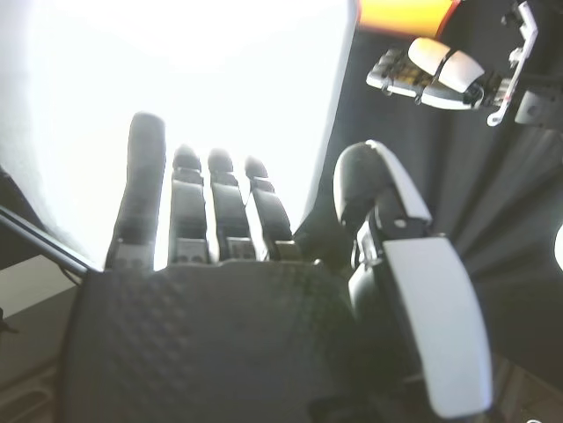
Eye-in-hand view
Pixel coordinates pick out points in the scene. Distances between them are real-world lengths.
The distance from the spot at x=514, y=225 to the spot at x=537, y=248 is 0.099 m.
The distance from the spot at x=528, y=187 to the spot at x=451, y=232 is 0.284 m.
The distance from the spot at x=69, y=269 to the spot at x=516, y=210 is 1.134 m.
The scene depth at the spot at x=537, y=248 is 0.839 m.
